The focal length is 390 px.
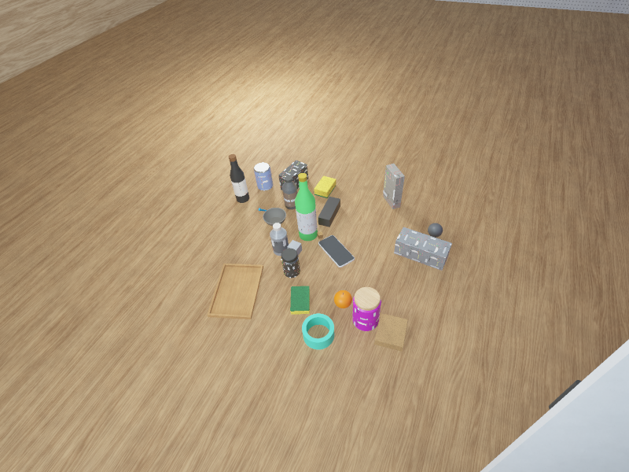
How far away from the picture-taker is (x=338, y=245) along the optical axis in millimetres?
1507

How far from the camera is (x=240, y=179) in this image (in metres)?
1.632

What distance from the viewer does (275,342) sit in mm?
1251

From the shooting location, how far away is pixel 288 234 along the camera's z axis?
157.7 cm

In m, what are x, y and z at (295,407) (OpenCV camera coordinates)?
(-0.056, 0.493, 1.110)

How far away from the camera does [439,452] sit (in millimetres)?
1011

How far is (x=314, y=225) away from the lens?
1.500 meters

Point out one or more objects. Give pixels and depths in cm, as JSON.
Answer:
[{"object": "tray", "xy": [236, 291], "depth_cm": 139.4}, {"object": "can", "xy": [263, 176], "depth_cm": 170.6}, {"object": "jar", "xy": [290, 263], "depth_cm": 135.9}, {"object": "bottle", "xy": [238, 180], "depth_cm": 163.1}]

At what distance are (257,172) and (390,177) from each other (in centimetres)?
57.5

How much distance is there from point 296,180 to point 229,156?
12.25 inches

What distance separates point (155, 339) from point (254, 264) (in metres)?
0.422

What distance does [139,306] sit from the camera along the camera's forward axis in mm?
1377

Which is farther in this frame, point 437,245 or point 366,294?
point 437,245

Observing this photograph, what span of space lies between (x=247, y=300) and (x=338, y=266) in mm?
356

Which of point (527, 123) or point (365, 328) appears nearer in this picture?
point (365, 328)

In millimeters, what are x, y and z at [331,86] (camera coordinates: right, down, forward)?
(106, -935, 2417)

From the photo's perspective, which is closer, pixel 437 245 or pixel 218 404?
pixel 218 404

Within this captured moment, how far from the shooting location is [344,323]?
1.283 metres
